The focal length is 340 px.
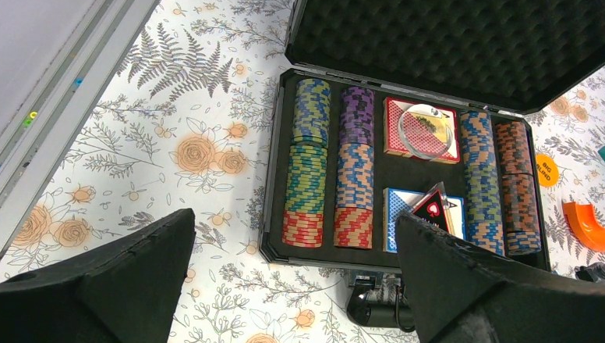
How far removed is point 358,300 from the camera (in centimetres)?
34.1

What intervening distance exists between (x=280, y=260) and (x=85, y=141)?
24.0cm

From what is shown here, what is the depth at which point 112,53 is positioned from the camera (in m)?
0.391

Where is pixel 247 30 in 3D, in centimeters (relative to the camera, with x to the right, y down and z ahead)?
(-7.1, -18.3, 43.3)

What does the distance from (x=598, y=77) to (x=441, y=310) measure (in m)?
0.699

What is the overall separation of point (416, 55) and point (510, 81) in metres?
0.132

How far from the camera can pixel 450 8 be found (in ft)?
1.081

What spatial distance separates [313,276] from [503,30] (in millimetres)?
329

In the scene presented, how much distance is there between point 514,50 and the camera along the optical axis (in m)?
0.373

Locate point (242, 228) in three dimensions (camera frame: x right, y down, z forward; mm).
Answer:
(-66, 62, 361)

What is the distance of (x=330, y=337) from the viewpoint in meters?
0.352

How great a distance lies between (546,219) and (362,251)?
0.312 meters

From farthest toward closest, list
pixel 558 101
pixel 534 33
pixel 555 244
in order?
pixel 558 101 → pixel 555 244 → pixel 534 33

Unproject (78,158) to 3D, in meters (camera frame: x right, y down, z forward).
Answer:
(-0.232, -0.013, 0.340)

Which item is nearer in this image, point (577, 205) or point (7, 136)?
point (7, 136)

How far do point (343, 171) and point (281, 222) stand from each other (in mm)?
81

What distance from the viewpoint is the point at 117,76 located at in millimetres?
374

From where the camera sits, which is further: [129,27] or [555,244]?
[555,244]

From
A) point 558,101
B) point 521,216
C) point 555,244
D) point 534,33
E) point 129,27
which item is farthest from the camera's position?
point 558,101

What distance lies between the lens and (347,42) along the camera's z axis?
363 mm

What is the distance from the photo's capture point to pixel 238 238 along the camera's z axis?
357mm

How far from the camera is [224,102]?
0.397m

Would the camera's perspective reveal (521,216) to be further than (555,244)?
No
